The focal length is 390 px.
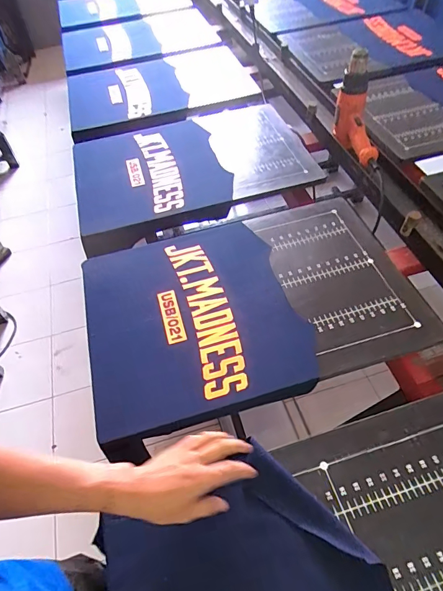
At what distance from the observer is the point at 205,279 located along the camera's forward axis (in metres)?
0.784

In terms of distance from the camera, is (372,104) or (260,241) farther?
(372,104)

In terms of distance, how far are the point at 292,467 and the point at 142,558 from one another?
22.6cm

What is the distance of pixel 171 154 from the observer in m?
1.103

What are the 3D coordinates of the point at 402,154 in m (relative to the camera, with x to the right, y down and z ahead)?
(0.452, -0.352, 0.969)

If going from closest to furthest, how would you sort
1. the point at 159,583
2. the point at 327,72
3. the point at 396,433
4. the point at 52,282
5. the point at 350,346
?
1. the point at 159,583
2. the point at 396,433
3. the point at 350,346
4. the point at 327,72
5. the point at 52,282

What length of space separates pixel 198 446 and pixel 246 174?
49.31 inches

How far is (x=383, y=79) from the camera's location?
1248 millimetres

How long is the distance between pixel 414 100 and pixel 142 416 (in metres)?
1.197

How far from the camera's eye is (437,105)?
114.3cm

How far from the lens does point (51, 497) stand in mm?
420

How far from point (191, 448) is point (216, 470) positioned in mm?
45

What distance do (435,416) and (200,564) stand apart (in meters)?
0.394

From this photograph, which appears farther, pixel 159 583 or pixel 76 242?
pixel 76 242

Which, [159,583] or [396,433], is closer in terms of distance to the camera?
[159,583]

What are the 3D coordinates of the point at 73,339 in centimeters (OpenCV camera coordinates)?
(-71.5, 21.1, 187.4)

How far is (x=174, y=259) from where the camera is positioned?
831 mm

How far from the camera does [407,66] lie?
4.321 feet

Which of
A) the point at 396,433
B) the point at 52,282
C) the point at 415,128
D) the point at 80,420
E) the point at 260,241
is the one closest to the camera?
the point at 396,433

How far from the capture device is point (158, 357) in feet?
2.217

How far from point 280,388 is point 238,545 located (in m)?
0.228

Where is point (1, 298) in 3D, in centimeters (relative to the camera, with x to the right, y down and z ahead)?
(-118.3, 1.8, 208.6)

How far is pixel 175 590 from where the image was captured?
18.57 inches
